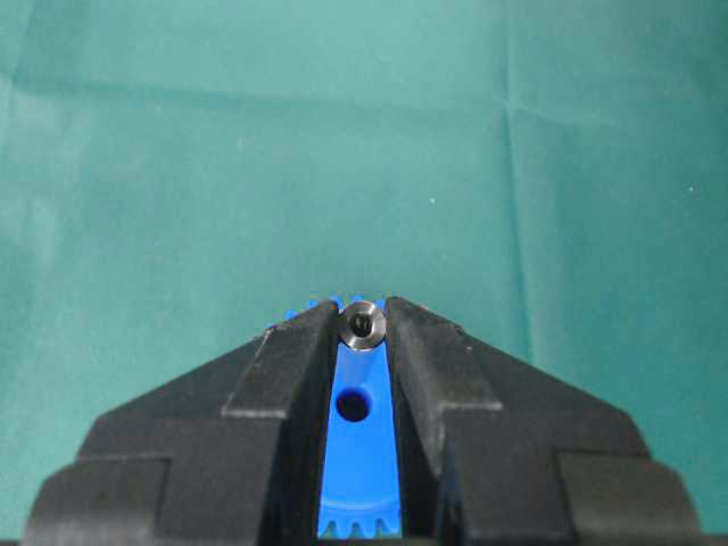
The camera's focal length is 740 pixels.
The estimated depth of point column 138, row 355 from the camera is 30.0cm.
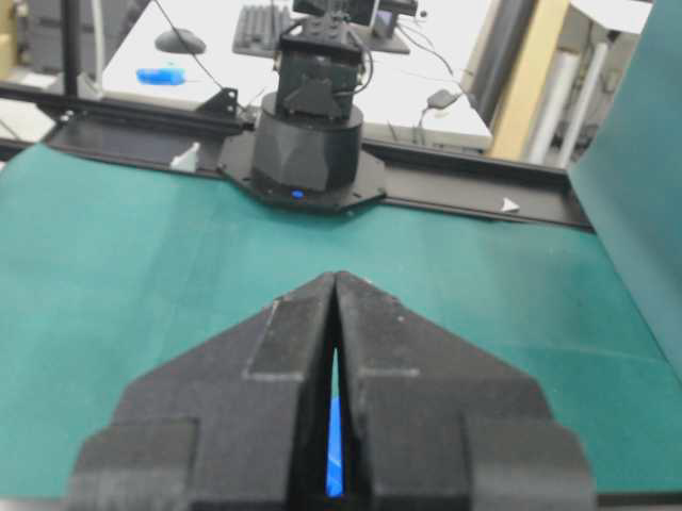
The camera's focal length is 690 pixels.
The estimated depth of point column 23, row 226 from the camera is 65.6cm.
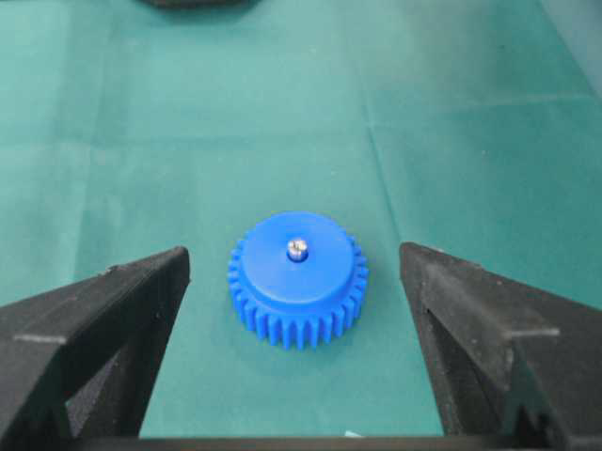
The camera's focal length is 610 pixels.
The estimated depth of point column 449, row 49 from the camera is 60.8cm.
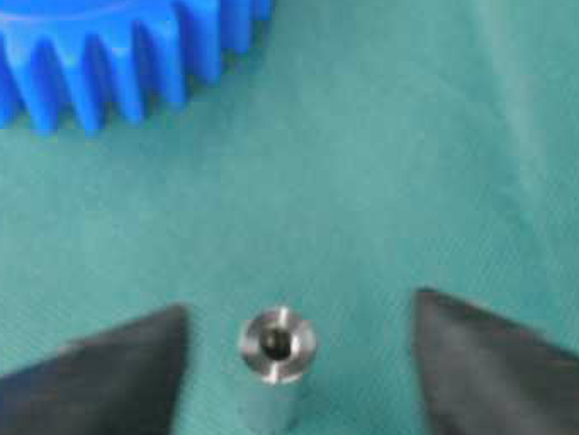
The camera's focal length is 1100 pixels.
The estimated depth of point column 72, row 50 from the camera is 19.0cm.
